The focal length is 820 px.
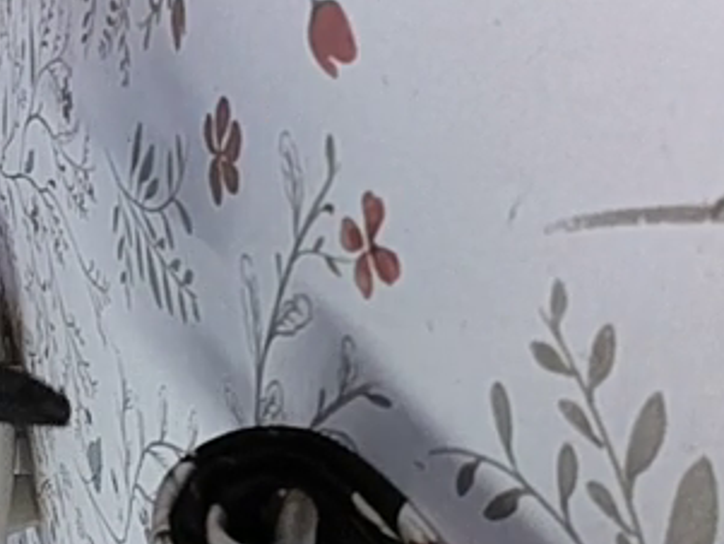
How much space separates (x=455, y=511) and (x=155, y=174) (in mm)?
106

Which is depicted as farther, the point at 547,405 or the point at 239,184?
the point at 239,184

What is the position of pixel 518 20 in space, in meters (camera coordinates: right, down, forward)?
(0.014, -0.022, 0.070)

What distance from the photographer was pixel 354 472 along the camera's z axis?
3.88 inches

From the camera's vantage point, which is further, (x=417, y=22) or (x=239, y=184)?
(x=239, y=184)

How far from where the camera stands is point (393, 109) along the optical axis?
8.8 centimetres

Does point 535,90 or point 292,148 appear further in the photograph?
point 292,148

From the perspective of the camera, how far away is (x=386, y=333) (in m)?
0.10

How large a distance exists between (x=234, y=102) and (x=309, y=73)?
25 mm

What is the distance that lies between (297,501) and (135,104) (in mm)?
106

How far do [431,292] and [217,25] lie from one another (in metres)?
0.07

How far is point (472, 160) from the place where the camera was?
78mm

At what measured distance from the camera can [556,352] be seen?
7.1cm

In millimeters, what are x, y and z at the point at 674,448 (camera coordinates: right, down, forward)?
(24, 13, 60)

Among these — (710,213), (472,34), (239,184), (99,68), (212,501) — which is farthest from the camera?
(99,68)

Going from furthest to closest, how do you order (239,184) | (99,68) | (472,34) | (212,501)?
(99,68) > (239,184) > (212,501) > (472,34)

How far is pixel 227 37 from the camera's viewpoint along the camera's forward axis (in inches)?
4.92

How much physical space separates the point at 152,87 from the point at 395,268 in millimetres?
90

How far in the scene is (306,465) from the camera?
0.328 ft

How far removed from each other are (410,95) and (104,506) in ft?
0.73

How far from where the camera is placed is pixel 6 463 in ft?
1.35

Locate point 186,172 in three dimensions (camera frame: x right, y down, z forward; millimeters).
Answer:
(-32, -18, 147)

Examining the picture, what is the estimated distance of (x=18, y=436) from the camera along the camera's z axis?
1.363 feet
